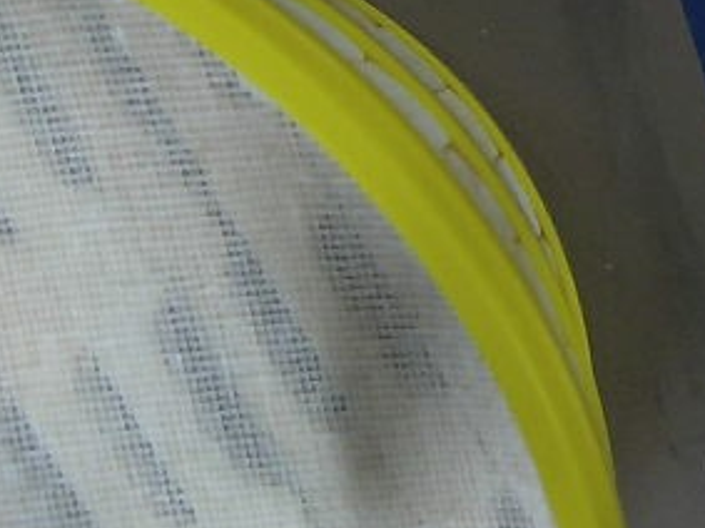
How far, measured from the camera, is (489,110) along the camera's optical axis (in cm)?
24.6

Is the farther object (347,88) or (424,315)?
(424,315)

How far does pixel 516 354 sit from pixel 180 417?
0.215 ft

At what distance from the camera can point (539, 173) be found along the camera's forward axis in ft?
0.806

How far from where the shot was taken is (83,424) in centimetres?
18.1

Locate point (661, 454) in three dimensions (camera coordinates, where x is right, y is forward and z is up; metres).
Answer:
(0.068, 0.252, -0.042)

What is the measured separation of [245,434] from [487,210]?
0.055m

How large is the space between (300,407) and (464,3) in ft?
0.351

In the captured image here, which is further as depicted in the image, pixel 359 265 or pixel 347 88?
pixel 359 265

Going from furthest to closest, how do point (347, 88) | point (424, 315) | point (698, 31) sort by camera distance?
point (698, 31), point (424, 315), point (347, 88)

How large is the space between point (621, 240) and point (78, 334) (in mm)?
119

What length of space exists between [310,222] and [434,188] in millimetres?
41

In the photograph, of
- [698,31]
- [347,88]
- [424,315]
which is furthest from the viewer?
[698,31]

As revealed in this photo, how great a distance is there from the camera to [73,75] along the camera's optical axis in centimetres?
16.8

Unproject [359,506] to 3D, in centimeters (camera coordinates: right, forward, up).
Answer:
(0.1, 17.5, -3.5)

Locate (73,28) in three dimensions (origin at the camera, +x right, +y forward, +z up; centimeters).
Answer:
(-3.9, 16.5, 3.3)

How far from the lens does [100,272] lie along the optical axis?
17.5cm

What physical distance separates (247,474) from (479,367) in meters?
0.039

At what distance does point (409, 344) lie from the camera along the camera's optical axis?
16.7 centimetres

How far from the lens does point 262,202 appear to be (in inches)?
6.58

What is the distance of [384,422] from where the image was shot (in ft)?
0.562

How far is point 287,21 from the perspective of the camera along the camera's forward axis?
13.0 centimetres

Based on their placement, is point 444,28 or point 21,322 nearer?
point 21,322
